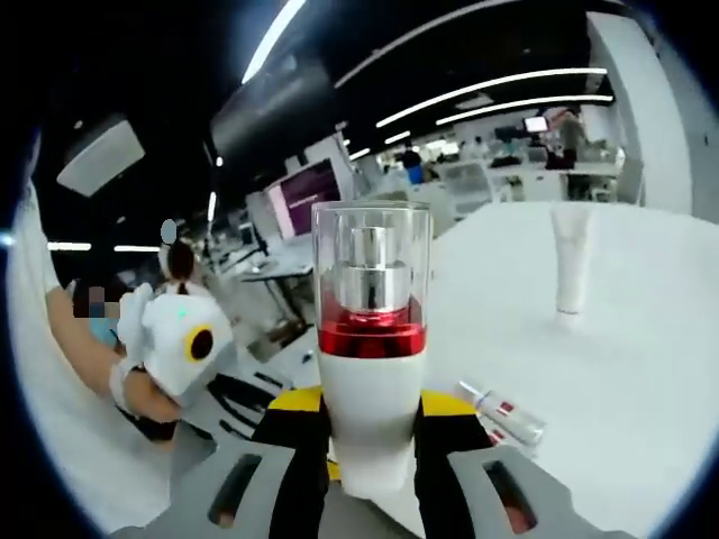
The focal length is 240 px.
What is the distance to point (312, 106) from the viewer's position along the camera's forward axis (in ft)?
1.607

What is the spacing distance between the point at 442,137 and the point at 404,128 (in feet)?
2.560

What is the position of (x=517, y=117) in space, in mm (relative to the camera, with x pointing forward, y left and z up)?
(3041, -2648, 3044)

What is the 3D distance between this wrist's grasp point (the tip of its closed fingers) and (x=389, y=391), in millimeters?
55

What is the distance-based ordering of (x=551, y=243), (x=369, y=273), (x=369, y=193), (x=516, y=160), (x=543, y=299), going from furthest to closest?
1. (x=369, y=193)
2. (x=516, y=160)
3. (x=551, y=243)
4. (x=543, y=299)
5. (x=369, y=273)

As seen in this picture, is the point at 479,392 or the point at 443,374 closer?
the point at 479,392

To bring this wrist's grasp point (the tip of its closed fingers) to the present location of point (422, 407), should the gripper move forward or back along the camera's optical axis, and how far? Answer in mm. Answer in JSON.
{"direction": "back", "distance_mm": 42}

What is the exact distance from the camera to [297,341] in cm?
51.5

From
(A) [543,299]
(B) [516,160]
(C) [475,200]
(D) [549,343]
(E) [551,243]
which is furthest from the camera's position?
(B) [516,160]

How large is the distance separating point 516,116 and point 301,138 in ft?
15.112

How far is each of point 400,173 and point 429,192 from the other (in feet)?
2.106

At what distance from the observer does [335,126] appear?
0.510m

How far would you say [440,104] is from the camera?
140.02 inches

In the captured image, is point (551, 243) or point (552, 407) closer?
point (552, 407)

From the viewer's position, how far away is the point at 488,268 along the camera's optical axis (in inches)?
20.64

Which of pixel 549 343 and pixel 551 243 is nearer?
pixel 549 343

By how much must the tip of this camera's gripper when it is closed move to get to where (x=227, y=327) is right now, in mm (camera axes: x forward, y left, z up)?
(22, 120, 21)

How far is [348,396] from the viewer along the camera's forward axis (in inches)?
3.08

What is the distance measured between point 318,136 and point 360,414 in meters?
0.662

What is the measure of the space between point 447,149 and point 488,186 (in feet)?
9.814

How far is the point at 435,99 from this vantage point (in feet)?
11.436

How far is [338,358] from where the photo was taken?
77 mm

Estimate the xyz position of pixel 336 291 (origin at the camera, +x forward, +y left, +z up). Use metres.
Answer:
(0.077, 0.012, -0.003)

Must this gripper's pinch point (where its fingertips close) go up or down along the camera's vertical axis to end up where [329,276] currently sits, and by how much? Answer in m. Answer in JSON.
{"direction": "up", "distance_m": 0.057}

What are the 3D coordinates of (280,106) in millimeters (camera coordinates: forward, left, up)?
(519, 277, 515)

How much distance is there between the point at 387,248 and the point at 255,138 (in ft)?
2.697

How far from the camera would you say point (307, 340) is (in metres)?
0.505
